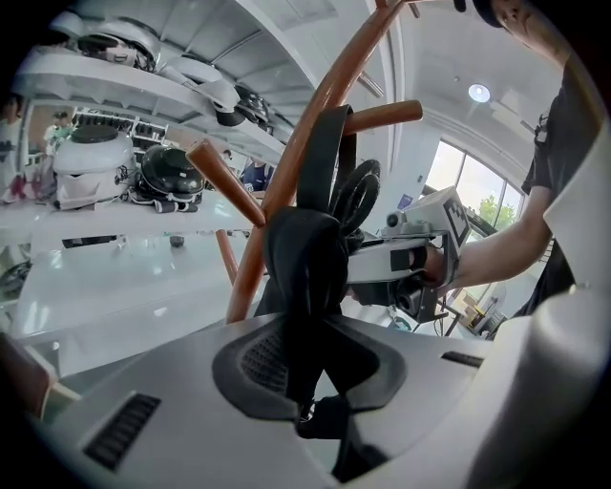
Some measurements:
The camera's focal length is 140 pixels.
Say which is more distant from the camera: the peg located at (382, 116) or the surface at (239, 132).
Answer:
surface at (239, 132)
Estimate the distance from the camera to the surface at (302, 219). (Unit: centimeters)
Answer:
9.9
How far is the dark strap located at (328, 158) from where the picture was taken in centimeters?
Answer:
10.3
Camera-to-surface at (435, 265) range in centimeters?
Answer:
13.4
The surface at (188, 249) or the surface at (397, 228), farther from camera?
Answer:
surface at (188, 249)
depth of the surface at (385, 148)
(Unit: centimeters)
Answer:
239.9
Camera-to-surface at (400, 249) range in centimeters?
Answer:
12.7
